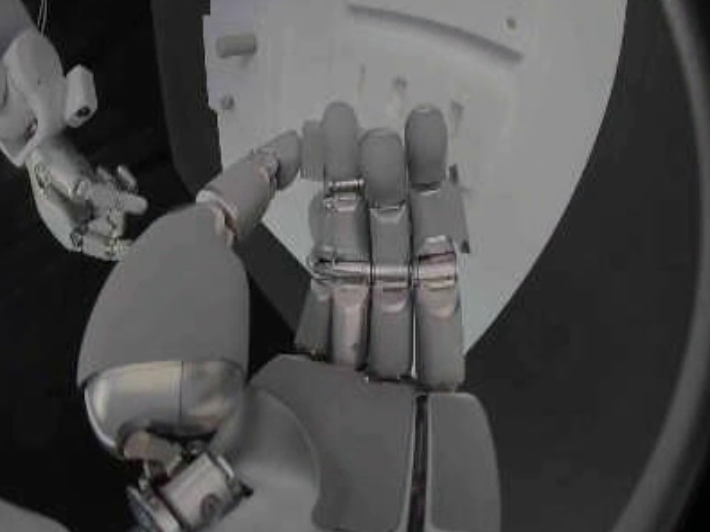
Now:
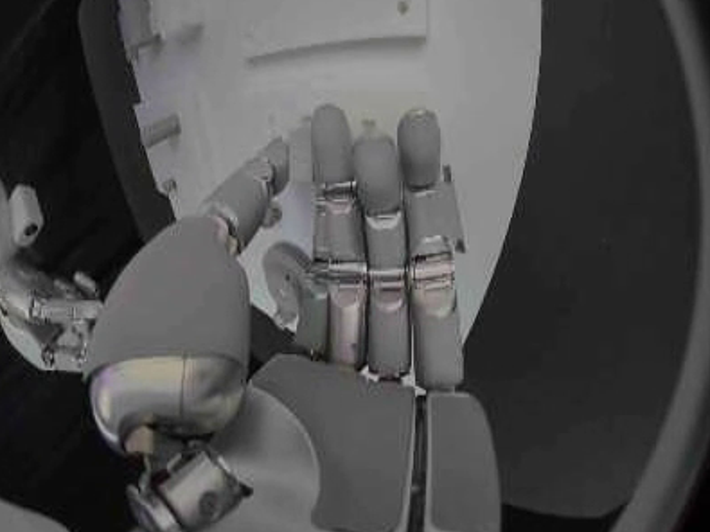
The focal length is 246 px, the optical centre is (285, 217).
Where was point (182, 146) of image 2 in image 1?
[253, 67]
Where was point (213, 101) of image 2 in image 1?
[300, 33]
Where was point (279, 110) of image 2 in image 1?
[373, 64]
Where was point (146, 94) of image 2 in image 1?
[220, 7]
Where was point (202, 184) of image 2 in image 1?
[266, 110]
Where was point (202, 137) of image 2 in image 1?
[279, 64]
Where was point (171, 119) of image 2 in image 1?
[247, 38]
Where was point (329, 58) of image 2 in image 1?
[433, 36]
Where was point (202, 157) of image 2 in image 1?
[274, 84]
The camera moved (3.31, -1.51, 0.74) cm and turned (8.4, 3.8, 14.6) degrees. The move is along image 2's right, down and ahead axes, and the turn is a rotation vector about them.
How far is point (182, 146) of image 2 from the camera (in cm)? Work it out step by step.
In image 1: (253, 67)
Lens distortion: too large to triangulate
Depth by eye ≈ 23.7 cm
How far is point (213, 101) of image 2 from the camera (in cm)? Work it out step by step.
In image 1: (300, 33)
Lens distortion: too large to triangulate
Depth by eye ≈ 19.5 cm
